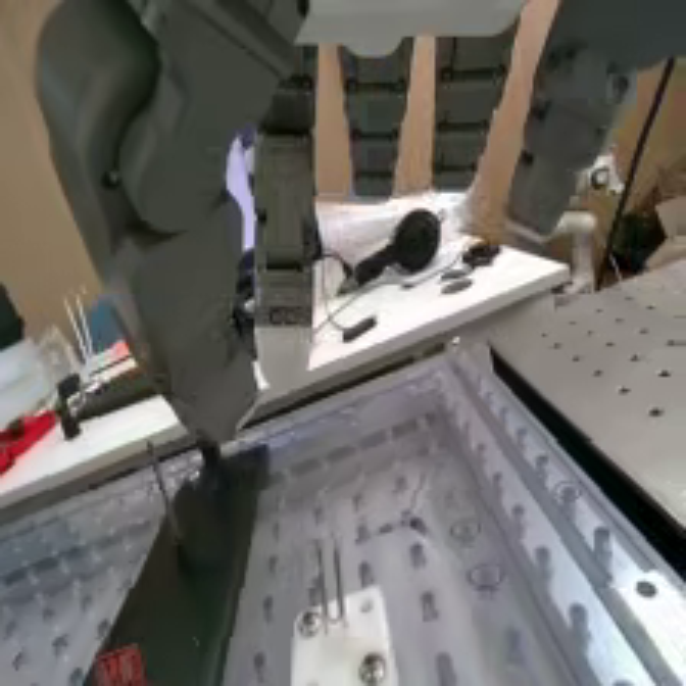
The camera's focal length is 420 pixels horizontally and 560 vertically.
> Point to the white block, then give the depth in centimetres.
(344,641), 16.3 centimeters
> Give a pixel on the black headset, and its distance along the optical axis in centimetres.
(402,249), 93.4 centimeters
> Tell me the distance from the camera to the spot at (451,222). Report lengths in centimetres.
The distance between the lens and the spot at (451,222) is 104.7 centimeters.
